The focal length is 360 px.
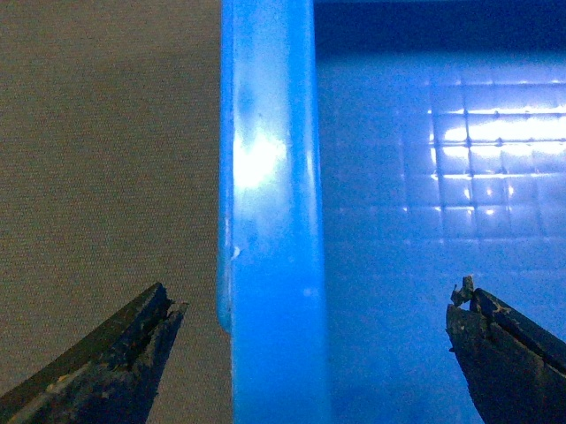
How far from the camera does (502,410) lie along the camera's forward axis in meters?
0.082

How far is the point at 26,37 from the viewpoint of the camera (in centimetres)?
25.5

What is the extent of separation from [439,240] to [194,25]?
0.738ft

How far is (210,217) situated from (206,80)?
0.096 m

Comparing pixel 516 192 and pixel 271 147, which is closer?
pixel 271 147

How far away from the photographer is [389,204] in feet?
0.733

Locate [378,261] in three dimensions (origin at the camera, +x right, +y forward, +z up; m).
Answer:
(0.052, 0.217, -0.025)

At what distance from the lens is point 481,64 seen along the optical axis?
240 millimetres

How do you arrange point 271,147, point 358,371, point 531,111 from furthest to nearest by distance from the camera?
point 531,111
point 358,371
point 271,147

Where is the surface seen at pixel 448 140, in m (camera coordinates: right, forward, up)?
(0.102, 0.232, 0.052)

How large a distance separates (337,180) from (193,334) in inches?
5.09

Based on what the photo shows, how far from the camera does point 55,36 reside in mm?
255

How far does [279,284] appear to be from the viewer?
66 millimetres

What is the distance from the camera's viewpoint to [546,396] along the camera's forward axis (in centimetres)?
7.0

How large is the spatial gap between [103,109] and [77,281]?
116 millimetres

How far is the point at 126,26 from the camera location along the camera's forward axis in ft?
0.836

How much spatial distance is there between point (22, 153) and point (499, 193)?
313mm

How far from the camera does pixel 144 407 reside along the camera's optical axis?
0.081 metres

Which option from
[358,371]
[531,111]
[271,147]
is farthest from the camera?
[531,111]

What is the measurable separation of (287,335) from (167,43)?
0.252 meters

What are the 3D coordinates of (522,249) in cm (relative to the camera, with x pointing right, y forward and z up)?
(14.2, 21.9, -1.8)

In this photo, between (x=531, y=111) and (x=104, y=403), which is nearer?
(x=104, y=403)

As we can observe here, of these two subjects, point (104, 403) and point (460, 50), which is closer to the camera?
point (104, 403)
